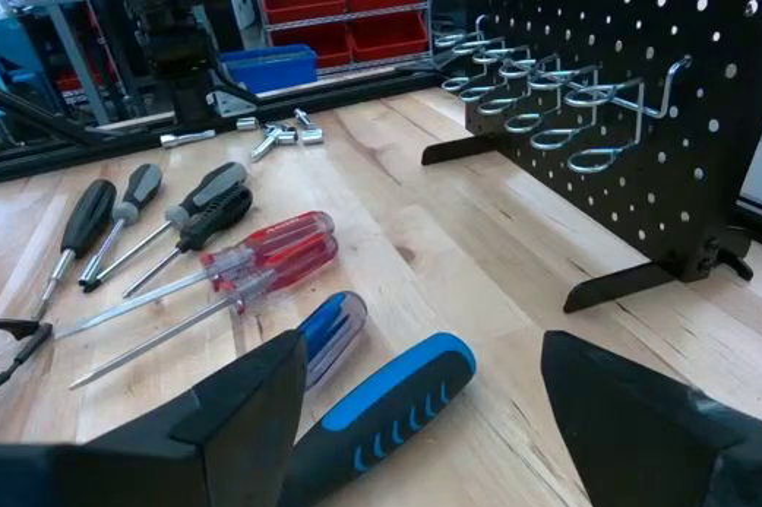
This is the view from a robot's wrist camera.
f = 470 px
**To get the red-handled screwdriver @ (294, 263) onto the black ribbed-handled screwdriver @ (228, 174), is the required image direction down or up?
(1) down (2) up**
(2) up

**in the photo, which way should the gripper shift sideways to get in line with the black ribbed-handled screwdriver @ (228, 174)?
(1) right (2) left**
(2) left

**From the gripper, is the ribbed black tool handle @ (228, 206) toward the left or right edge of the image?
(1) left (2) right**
(1) left

